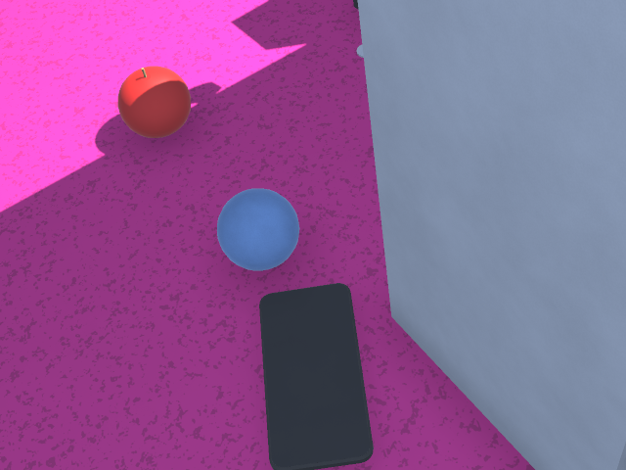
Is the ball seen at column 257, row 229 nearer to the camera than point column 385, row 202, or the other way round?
point column 385, row 202
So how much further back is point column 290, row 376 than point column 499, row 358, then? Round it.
about 0.11m
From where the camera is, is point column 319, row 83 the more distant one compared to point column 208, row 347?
yes
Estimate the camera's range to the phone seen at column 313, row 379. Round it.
about 0.66m
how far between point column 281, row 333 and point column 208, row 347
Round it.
about 0.06m
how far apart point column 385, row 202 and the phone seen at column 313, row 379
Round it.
about 0.16m
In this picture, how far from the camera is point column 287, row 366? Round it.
about 0.67m
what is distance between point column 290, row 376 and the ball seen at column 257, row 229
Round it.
about 0.12m
